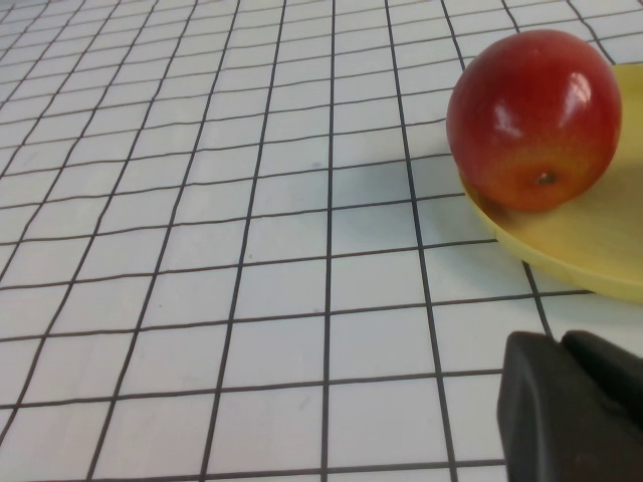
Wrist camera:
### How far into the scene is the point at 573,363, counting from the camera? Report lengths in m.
Close to 0.097 metres.

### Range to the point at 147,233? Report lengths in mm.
367 millimetres.

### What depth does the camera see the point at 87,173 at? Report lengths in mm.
430 millimetres, roughly.

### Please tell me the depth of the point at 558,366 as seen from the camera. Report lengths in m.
Estimated at 0.096 metres.

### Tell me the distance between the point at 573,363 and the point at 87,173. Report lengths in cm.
It's about 39.6 centimetres.

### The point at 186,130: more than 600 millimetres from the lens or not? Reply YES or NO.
NO

